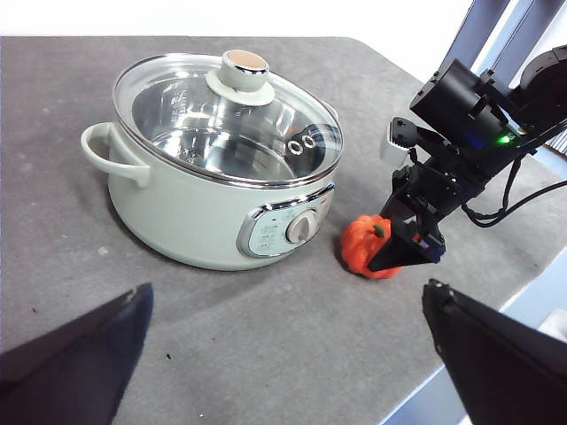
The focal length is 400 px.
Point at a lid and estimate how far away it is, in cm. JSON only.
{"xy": [233, 96], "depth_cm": 38.8}
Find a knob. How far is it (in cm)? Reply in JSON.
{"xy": [304, 226], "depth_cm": 40.0}
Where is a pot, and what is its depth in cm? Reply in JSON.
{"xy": [221, 163], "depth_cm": 49.5}
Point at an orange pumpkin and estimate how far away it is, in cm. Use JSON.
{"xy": [363, 238], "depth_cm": 47.3}
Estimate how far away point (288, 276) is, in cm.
46.4
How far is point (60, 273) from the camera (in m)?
0.389
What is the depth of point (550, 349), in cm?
8.6
